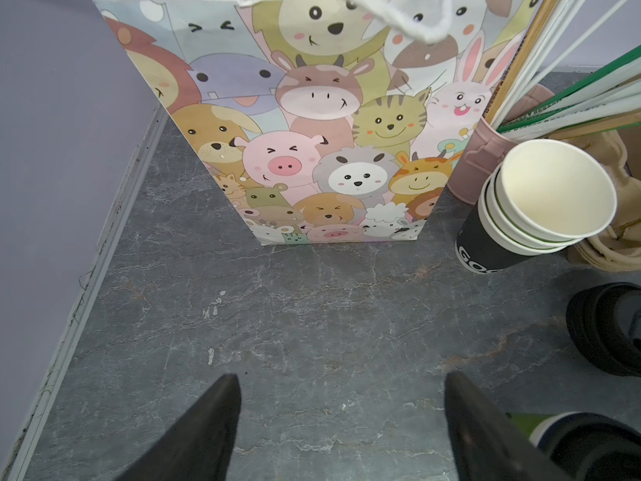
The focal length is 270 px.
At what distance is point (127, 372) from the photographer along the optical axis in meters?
0.327

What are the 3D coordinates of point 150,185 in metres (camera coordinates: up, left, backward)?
(0.078, 0.256, -0.424)

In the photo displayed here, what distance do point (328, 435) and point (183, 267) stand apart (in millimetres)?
261

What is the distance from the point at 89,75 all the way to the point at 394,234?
0.488 metres

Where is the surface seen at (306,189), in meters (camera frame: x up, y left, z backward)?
(0.043, 0.012, -0.247)

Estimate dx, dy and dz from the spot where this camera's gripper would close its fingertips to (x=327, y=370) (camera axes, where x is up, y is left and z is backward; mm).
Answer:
(-88, -5, -213)

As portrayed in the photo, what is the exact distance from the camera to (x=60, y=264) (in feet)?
1.282

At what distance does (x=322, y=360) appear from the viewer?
31.2 centimetres

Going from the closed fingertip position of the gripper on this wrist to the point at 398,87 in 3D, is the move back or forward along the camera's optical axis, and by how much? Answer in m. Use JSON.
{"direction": "forward", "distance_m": 0.069}

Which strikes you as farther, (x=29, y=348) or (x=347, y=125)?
(x=29, y=348)

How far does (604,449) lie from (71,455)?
1.525 feet

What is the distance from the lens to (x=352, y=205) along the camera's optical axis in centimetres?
26.8

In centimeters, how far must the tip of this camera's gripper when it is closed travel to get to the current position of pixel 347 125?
15.9

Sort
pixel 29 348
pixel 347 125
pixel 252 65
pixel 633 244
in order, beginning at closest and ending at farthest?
pixel 252 65, pixel 347 125, pixel 633 244, pixel 29 348

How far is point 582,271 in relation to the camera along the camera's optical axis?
1.050ft

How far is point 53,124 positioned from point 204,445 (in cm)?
47.5

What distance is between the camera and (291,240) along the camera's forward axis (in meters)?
0.341

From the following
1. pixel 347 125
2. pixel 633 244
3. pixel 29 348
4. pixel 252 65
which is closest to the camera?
pixel 252 65

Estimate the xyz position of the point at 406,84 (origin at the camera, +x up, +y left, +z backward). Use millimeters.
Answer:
(89, -53, -161)

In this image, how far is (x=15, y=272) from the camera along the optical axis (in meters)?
0.342

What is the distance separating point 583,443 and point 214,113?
1.000 feet

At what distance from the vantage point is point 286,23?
12.6cm

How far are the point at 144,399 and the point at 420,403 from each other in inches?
12.03

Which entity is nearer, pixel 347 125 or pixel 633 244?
pixel 347 125

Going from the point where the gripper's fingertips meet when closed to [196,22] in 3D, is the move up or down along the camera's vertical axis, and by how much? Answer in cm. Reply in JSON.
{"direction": "up", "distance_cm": 14.5}

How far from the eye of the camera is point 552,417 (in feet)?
0.624

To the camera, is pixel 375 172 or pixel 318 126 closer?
pixel 318 126
